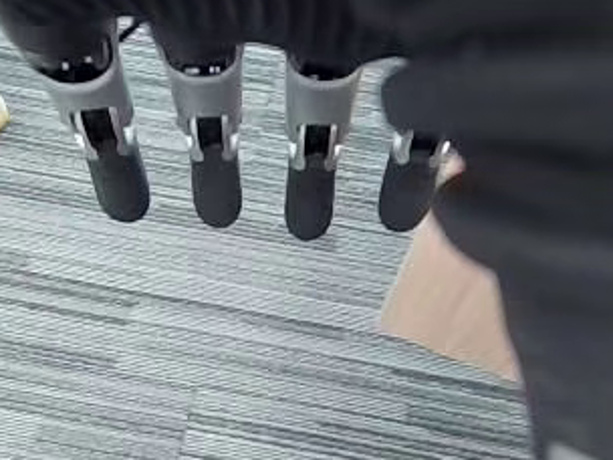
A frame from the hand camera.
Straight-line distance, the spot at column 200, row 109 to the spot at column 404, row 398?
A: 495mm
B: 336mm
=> A
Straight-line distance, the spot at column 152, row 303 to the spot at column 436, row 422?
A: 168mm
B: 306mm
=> B
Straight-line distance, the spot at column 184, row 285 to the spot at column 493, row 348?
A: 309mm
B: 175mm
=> A
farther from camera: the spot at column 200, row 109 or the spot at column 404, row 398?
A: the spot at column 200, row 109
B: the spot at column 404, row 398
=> B
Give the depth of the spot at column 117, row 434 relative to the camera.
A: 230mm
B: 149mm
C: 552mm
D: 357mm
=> C
